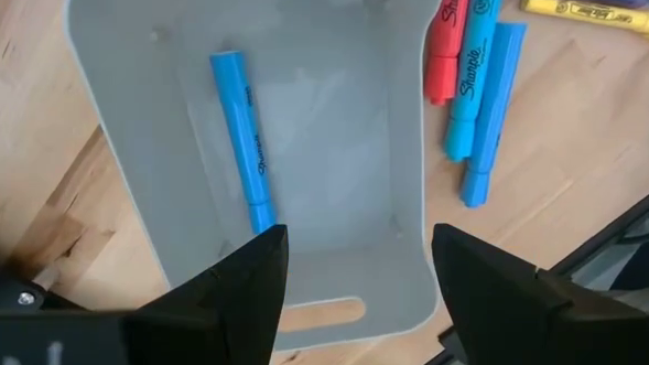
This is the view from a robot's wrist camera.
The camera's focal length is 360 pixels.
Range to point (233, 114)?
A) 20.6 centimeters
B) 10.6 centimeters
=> A) 20.6 centimeters
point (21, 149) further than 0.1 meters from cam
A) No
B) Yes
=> B) Yes
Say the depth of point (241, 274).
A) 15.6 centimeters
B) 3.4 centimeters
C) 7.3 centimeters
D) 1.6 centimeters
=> C) 7.3 centimeters
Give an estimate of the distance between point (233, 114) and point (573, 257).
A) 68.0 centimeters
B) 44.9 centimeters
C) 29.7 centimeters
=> C) 29.7 centimeters
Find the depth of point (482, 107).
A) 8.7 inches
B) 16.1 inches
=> A) 8.7 inches
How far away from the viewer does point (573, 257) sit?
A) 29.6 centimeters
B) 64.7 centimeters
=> A) 29.6 centimeters
